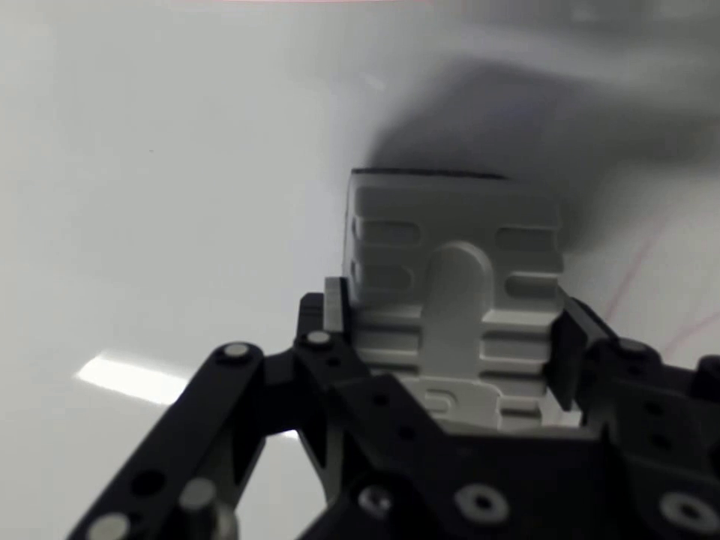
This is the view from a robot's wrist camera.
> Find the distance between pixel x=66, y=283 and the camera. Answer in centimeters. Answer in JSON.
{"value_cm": 23.4}
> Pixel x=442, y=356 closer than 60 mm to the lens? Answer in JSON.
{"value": false}
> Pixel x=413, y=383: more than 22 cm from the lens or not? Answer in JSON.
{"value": false}
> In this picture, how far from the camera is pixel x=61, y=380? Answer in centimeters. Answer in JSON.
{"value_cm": 26.4}
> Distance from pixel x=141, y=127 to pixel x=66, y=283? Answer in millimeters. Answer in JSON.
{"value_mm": 85}
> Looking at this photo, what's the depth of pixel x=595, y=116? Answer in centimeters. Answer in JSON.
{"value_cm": 18.7}
